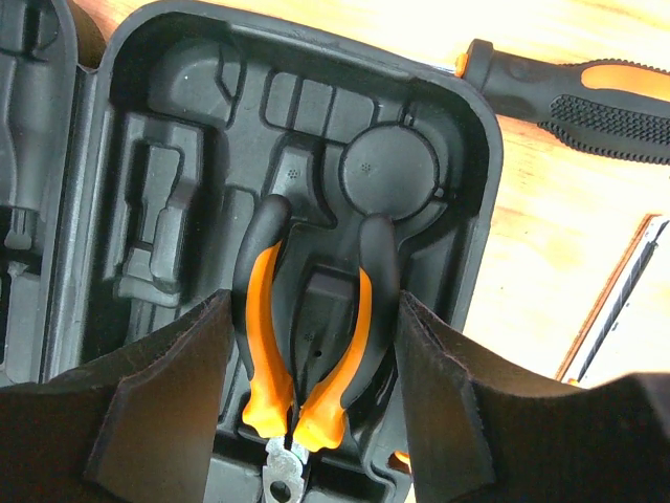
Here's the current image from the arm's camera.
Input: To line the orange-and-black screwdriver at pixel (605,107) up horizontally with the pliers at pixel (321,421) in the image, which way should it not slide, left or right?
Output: right
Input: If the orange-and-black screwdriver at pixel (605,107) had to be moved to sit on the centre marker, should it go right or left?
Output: left
